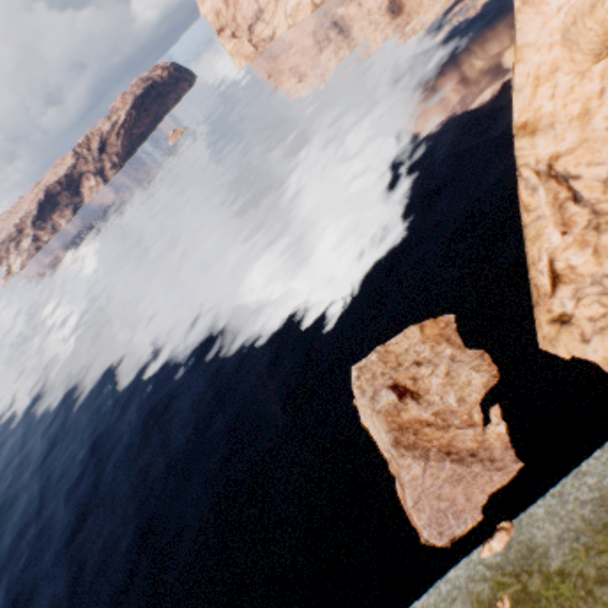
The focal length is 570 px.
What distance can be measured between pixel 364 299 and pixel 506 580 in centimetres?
2414

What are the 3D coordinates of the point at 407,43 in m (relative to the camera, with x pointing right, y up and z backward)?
(14.35, 36.38, -74.55)

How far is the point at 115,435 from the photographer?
63149 mm

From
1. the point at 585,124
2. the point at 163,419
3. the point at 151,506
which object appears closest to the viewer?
the point at 585,124

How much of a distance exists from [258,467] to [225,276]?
30778mm

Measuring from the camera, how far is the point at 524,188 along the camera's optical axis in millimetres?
31575

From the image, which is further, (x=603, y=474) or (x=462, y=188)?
(x=462, y=188)

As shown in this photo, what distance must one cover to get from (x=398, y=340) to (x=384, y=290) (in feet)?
24.2

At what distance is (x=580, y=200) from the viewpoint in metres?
30.5

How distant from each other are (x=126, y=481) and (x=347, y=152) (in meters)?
42.2

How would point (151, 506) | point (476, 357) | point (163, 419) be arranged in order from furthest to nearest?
point (163, 419) → point (151, 506) → point (476, 357)

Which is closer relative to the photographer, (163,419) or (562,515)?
(562,515)

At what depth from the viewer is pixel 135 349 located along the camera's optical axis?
7498cm

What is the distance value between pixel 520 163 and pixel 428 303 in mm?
12249

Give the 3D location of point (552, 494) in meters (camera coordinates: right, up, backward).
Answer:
(11.34, -8.47, -26.89)

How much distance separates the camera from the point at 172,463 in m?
51.6

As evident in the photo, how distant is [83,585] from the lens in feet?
164

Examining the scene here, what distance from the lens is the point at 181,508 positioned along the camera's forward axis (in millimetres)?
46790

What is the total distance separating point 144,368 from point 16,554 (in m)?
22.0

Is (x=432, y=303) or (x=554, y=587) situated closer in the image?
(x=554, y=587)

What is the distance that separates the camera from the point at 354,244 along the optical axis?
52.3 metres

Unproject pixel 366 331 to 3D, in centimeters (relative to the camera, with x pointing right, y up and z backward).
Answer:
(478, -183, -4345)

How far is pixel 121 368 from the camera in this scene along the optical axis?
7428cm
